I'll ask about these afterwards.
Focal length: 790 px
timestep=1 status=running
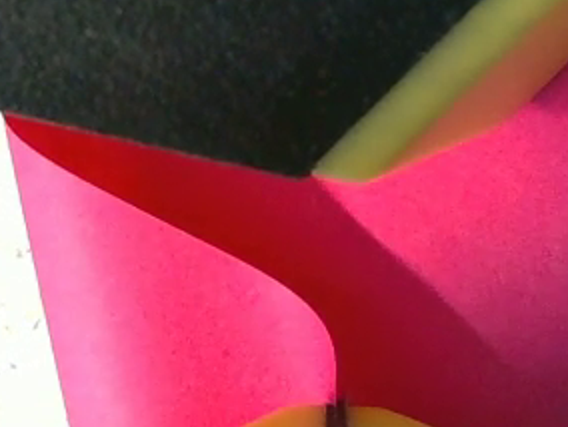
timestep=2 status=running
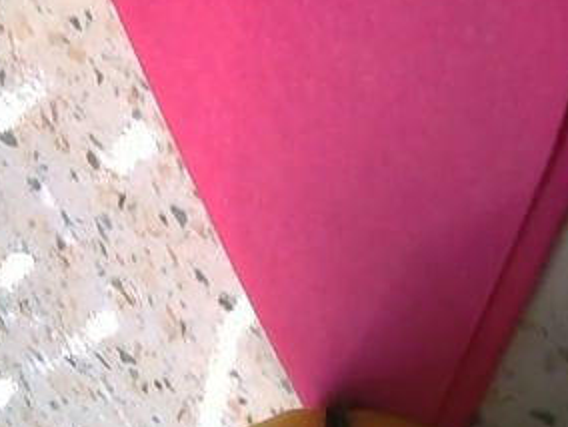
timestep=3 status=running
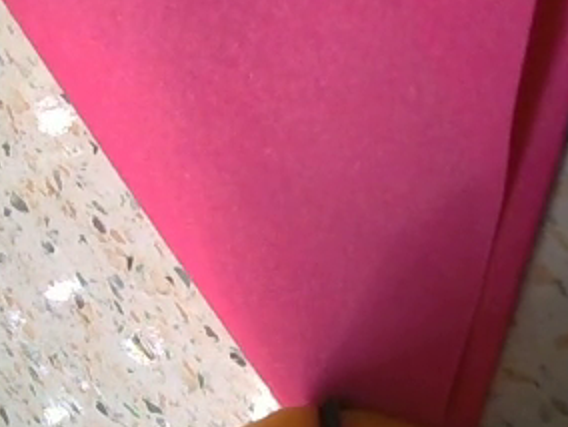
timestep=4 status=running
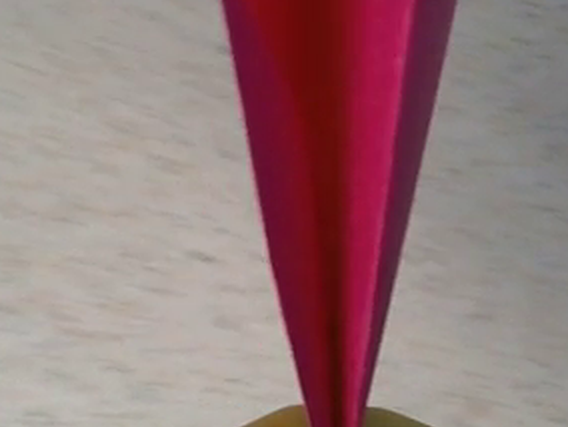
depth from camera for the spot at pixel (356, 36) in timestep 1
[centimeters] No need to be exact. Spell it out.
five centimetres
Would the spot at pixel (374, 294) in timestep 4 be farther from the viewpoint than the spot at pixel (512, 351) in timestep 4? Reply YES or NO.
NO
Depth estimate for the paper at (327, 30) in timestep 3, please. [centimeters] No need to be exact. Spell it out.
seven centimetres
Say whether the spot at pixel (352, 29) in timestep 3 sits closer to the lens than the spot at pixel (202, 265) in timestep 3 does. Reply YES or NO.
YES
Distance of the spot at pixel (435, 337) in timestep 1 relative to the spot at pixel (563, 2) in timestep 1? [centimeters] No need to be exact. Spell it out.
five centimetres
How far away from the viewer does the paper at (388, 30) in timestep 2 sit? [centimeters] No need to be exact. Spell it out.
seven centimetres
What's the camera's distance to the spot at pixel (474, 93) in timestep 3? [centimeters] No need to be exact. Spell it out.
six centimetres
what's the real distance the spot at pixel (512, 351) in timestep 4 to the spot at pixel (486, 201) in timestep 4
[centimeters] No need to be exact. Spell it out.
five centimetres
